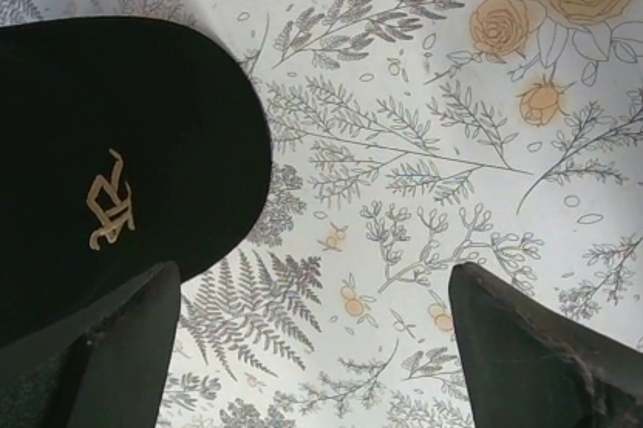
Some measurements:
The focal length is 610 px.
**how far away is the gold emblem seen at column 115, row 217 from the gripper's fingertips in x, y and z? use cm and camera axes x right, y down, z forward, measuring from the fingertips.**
(-9.6, -0.7, 14.0)

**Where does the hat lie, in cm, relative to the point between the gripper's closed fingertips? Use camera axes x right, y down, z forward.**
(-12.4, -2.8, 9.9)

